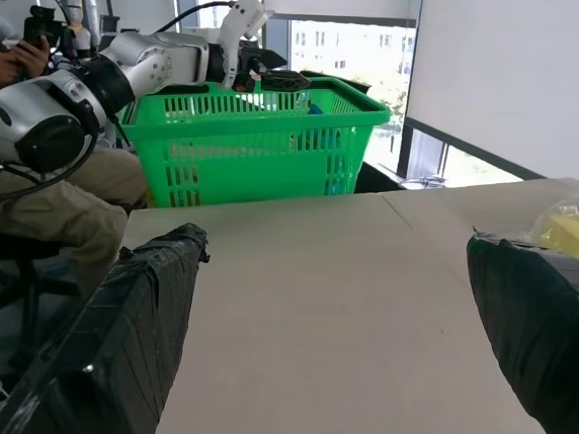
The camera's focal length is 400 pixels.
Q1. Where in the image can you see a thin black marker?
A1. I can't spot any thin black marker.

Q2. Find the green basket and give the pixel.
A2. (258, 144)

